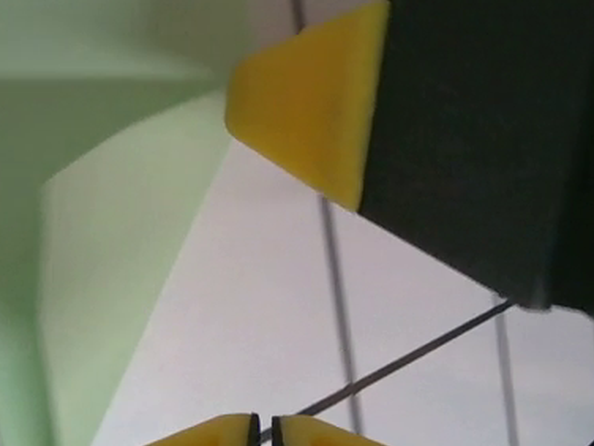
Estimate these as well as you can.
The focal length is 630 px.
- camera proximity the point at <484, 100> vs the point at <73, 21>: the point at <484, 100>
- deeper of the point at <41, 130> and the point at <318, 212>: the point at <318, 212>
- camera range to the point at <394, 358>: 236 millimetres
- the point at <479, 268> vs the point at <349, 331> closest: the point at <479, 268>
